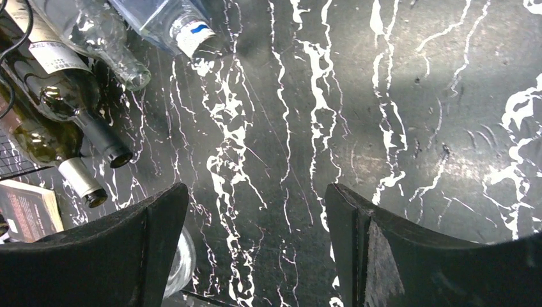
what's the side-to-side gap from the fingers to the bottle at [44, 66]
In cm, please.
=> The arm's lateral step to align the jaws with the bottle at [44, 66] is 24.3 cm to the left.
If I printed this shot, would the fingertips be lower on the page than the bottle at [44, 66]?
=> Yes.
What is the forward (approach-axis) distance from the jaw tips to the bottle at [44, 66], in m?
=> Only counting the approach direction, the bottle at [44, 66] is forward of the fingertip plane by 0.194 m.
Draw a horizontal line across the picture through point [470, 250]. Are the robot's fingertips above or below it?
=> The robot's fingertips appear above point [470, 250] in the picture.
